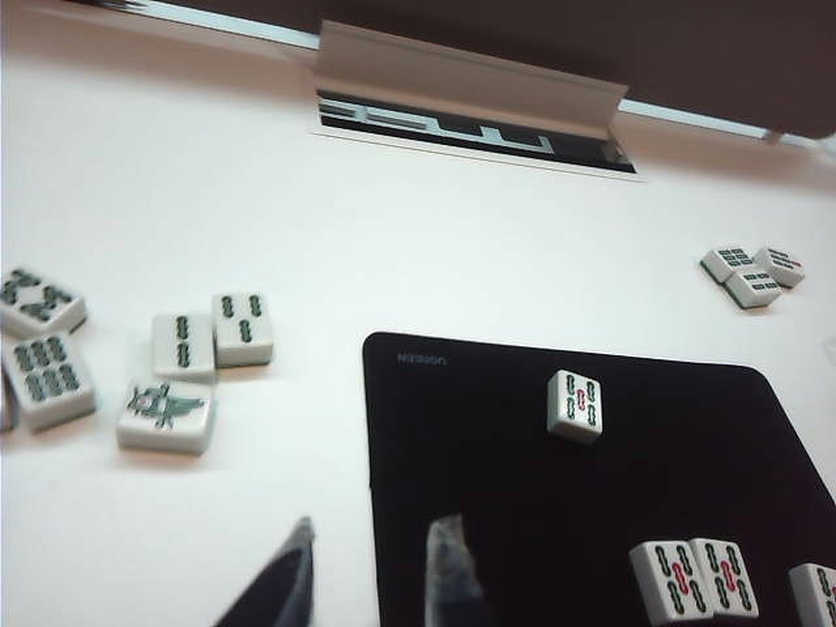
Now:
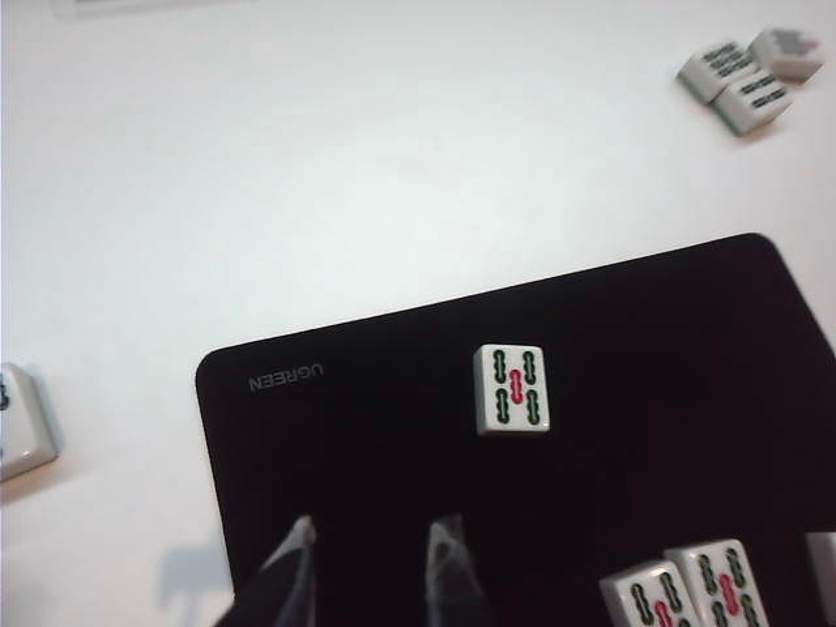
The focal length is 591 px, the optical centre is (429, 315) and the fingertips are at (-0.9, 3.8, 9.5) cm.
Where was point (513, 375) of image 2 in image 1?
[579, 392]
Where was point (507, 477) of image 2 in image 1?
[565, 465]
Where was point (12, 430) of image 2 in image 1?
[260, 328]
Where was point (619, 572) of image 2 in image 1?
[645, 545]
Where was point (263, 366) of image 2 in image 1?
[408, 349]
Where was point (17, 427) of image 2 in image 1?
[263, 330]
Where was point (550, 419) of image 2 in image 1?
[602, 428]
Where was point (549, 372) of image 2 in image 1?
[603, 401]
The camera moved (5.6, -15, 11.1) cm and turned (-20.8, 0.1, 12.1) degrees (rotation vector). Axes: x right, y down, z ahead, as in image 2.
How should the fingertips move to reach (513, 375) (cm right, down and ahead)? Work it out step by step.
Same point in image 1: (579, 392)
Lens distortion: small
Without the rotation = (579, 392) rotated by (20.8, -0.1, -12.1) degrees = (572, 141)
Shift in y = 141 - 375 = -234 px
Pixels from centre = 141 - 315 = -174 px
Depth = (focal length * move down - pixels from centre * move ahead) / shift = (591 * (-15) - (-174) * 11.1) / (-234) = (-8865 - (-1931.4)) / (-234) = -6933.6 / (-234) = 29.6 cm
Right of the camera = (x - centre x) * depth / focal length = (513 - 429) * 29.6 / 591 = 4.2 cm
Down from the camera = (y - centre y) * depth / focal length = (375 - 315) * 29.6 / 591 = 3.0 cm
From the fingertips = (right, down, depth) - fingertips = (4.2, 3.0, 29.6) - (-0.9, 3.8, 9.5) = (5.1, -0.8, 20.1) cm
Between the fingers? no
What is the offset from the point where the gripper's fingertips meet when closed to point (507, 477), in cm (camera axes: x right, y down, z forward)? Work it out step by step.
Same point in image 1: (565, 465)
Lens distortion: small
Without the rotation = (565, 465) rotated by (20.8, -0.1, -12.1) degrees = (567, 217)
Shift in y = 217 - 477 = -260 px
Pixels from centre = 217 - 315 = -98 px
Depth = (focal length * move down - pixels from centre * move ahead) / shift = (591 * (-15) - (-98) * 11.1) / (-260) = (-8865 - (-1087.8)) / (-260) = -7777.2 / (-260) = 29.9 cm
Right of the camera = (x - centre x) * depth / focal length = (507 - 429) * 29.9 / 591 = 3.9 cm
Down from the camera = (y - centre y) * depth / focal length = (477 - 315) * 29.9 / 591 = 8.2 cm
From the fingertips = (right, down, depth) - fingertips = (3.9, 8.2, 29.9) - (-0.9, 3.8, 9.5) = (4.8, 4.4, 20.4) cm
Between the fingers? no
